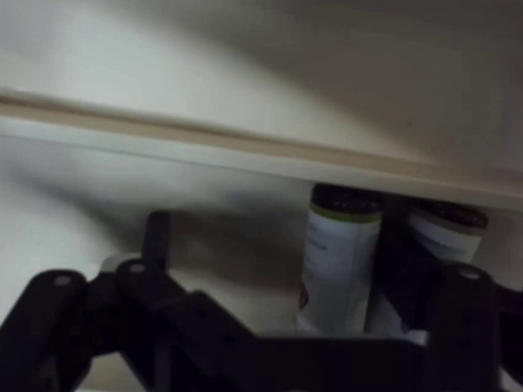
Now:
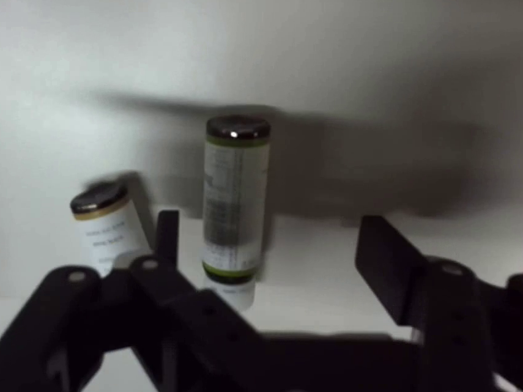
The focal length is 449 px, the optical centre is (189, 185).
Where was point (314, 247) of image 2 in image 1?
out of view
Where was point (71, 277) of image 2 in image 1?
on the gripper
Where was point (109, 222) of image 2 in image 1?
out of view
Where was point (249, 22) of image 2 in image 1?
out of view
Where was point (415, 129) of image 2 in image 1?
out of view
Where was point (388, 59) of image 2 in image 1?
out of view
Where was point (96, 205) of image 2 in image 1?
out of view
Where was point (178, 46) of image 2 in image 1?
out of view
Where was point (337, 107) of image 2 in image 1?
out of view
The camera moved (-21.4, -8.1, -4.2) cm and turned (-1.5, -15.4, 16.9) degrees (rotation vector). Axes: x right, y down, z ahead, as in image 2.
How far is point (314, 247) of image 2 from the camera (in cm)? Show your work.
Match in image 1: out of view, so can't triangulate
Depth ≈ 19.7 cm
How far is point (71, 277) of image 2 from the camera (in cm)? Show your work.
Match in image 1: it moves with the camera, so can't triangulate
Depth ≈ 11.2 cm
